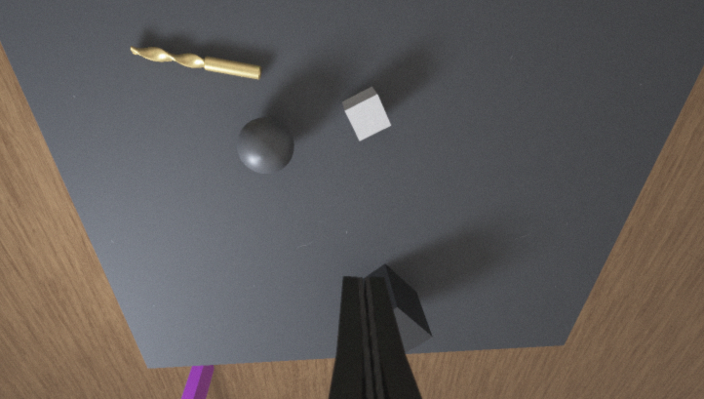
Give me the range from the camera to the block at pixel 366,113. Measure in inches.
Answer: ~9.6 in.
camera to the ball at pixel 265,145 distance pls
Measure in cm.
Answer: ~23.1 cm.
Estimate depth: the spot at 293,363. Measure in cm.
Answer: ~172.6 cm.
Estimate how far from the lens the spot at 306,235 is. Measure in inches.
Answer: ~12.7 in.
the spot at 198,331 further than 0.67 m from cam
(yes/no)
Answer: No.
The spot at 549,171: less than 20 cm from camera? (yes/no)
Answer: No.
